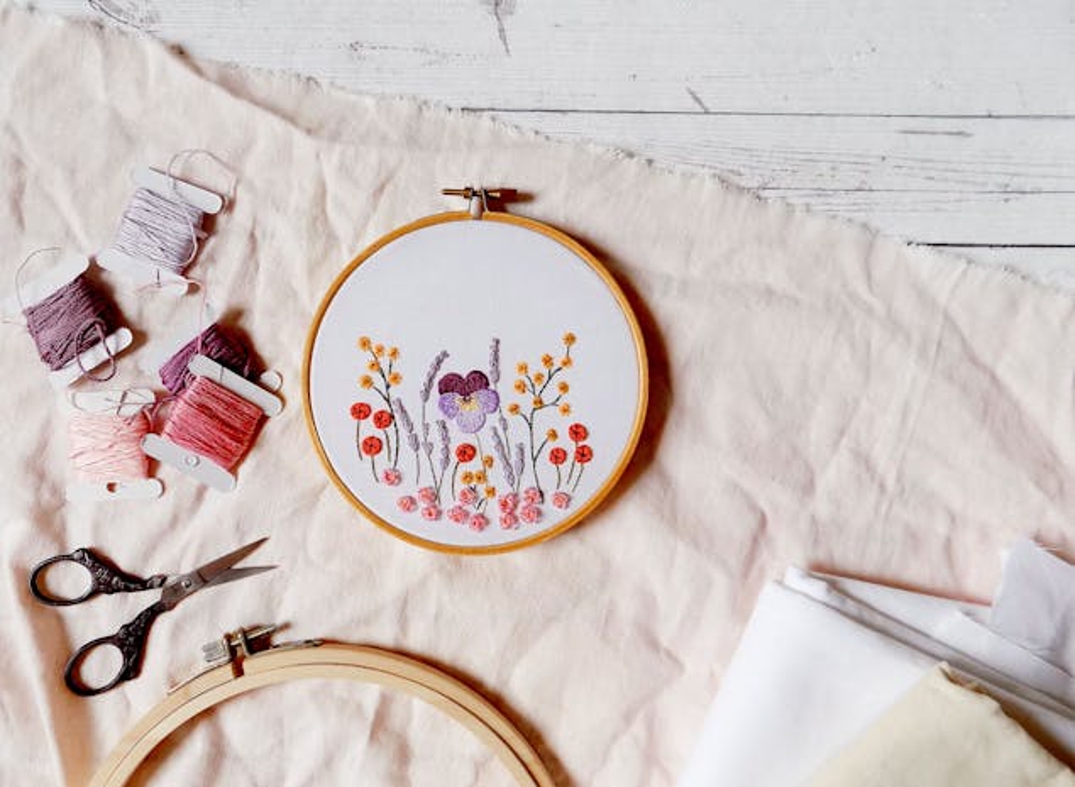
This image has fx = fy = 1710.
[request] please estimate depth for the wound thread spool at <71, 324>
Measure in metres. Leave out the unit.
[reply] 0.640
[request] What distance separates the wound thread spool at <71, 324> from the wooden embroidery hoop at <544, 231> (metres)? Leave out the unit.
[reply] 0.180
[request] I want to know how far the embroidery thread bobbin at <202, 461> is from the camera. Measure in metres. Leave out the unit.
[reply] 0.643
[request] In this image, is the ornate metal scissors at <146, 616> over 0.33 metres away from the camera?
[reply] yep
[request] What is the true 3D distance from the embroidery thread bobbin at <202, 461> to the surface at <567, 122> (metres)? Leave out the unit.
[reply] 0.188
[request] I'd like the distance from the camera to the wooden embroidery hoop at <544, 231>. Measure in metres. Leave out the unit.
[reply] 0.636
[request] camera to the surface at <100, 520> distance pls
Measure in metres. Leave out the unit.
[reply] 0.651
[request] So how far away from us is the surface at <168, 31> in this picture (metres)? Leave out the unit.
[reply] 0.653
